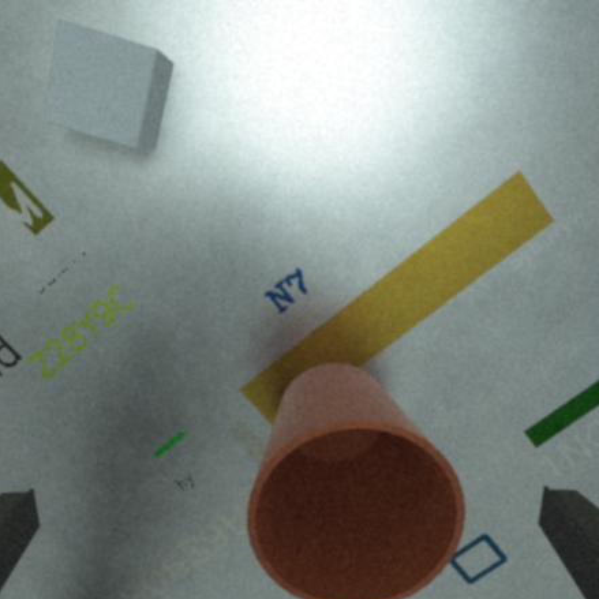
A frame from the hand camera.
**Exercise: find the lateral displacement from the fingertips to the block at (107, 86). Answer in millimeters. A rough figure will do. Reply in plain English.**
For the block at (107, 86): 66 millimeters to the left.

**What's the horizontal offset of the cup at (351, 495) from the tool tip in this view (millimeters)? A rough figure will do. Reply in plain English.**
Close to 30 millimeters to the right.

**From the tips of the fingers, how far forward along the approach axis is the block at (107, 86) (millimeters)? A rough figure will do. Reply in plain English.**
130 millimeters ahead.

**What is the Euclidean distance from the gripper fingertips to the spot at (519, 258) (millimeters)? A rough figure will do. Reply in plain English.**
Approximately 197 millimeters.

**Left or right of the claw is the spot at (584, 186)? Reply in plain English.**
Easy: right.

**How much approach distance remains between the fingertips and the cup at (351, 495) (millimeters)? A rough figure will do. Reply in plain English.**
128 millimeters along the approach axis.

